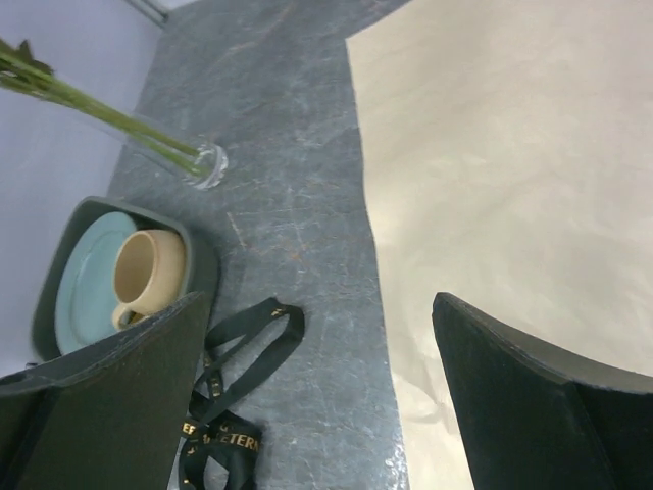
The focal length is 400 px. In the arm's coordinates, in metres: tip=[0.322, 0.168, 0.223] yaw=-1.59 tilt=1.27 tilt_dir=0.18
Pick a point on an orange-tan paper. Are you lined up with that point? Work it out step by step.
Orange-tan paper: at (506, 109)
Where the gripper would land, going straight down: (466, 345)
Error right in the picture ≈ 0.061 m
Error up in the picture ≈ 0.193 m
Picture right, in the arm's axes = (cos(yaw), sin(yaw)) = (cos(-1.59), sin(-1.59)) = (-0.019, -1.000)
Picture up, in the arm's axes = (-sin(yaw), cos(yaw)) = (1.000, -0.019)
Move = error right × picture right + error up × picture up = 0.061 × (-0.019, -1.000) + 0.193 × (1.000, -0.019) = (0.192, -0.065) m
New position = tip + move = (0.322, 0.168) + (0.192, -0.065) = (0.514, 0.103) m
Length of the move = √(0.192² + (-0.065)²) = 0.203 m
Lined up (within 0.02 m)? 0.203 ≥ 0.02, so no
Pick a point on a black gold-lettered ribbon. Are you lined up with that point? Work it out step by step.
Black gold-lettered ribbon: at (218, 434)
Where the gripper would land, going straight down: (466, 345)
Error right in the picture ≈ -0.269 m
Error up in the picture ≈ -0.077 m
Picture right, in the arm's axes = (cos(yaw), sin(yaw)) = (cos(-1.59), sin(-1.59)) = (-0.019, -1.000)
Picture up, in the arm's axes = (-sin(yaw), cos(yaw)) = (1.000, -0.019)
Move = error right × picture right + error up × picture up = -0.269 × (-0.019, -1.000) + (-0.077) × (1.000, -0.019) = (-0.072, 0.270) m
New position = tip + move = (0.322, 0.168) + (-0.072, 0.270) = (0.250, 0.438) m
Length of the move = √((-0.072)² + 0.270²) = 0.279 m
Lined up (within 0.02 m)? 0.279 ≥ 0.02, so no
